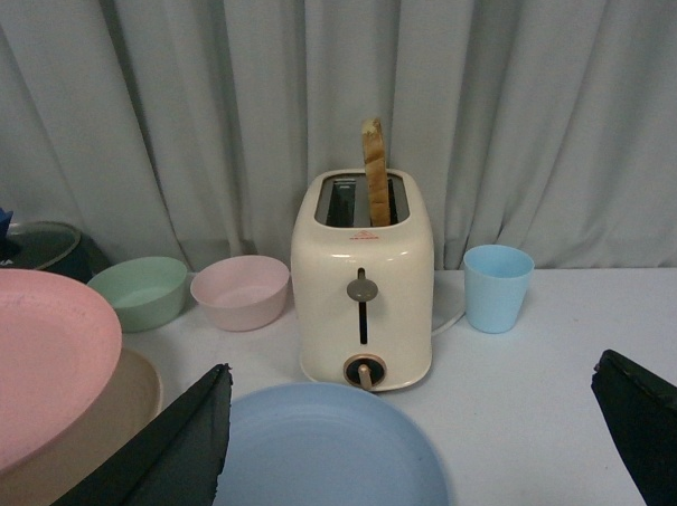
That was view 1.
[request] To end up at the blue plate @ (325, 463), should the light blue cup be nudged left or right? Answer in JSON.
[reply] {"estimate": "left"}
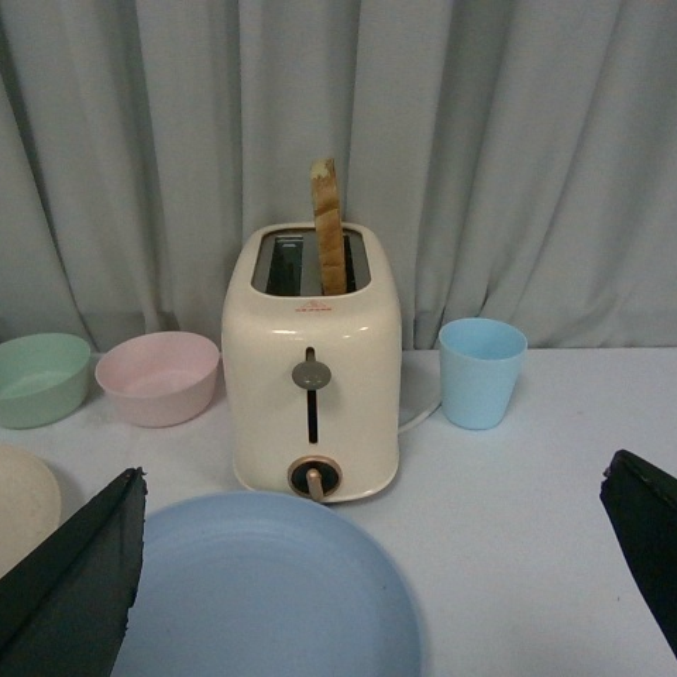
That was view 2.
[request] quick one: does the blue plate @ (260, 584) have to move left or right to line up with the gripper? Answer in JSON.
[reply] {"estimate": "right"}
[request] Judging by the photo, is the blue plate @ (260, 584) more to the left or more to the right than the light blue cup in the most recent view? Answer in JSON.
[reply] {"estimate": "left"}
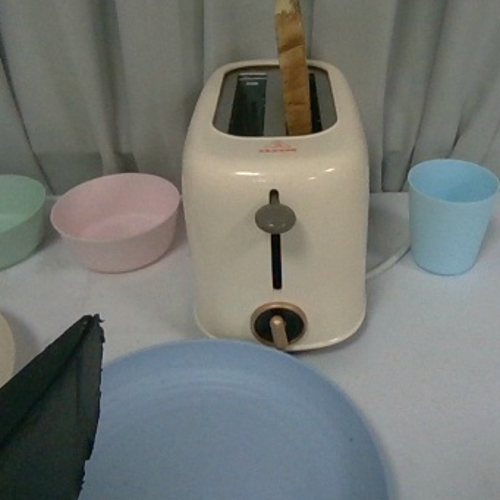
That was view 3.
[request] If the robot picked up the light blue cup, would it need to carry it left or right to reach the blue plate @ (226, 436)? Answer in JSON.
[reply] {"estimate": "left"}
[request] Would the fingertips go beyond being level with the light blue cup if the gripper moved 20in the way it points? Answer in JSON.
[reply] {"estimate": true}
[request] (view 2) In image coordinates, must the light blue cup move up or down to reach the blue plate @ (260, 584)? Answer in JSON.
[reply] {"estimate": "down"}
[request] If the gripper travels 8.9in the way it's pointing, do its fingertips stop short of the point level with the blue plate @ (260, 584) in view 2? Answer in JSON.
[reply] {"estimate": false}
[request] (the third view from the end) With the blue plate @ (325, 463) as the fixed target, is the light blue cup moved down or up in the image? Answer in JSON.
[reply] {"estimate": "down"}
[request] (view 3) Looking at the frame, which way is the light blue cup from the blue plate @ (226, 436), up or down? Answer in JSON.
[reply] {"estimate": "up"}
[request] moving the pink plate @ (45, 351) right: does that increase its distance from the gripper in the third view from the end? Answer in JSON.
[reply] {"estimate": false}
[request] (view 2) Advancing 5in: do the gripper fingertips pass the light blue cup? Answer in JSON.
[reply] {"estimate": false}
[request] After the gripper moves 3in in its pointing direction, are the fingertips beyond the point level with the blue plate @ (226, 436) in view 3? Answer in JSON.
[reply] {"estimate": false}
